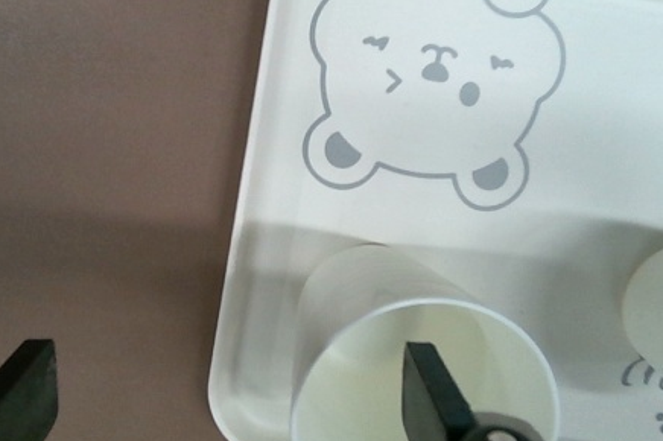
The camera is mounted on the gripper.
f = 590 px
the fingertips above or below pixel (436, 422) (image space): Above
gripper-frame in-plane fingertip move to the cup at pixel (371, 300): Right by 4.2 centimeters / up by 1.7 centimeters
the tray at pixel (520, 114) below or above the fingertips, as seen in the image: Above
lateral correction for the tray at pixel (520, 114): Right by 11.3 centimeters
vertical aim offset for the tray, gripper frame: Up by 7.0 centimeters
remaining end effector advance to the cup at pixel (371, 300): 1.2 centimeters
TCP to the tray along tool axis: 8.0 centimeters
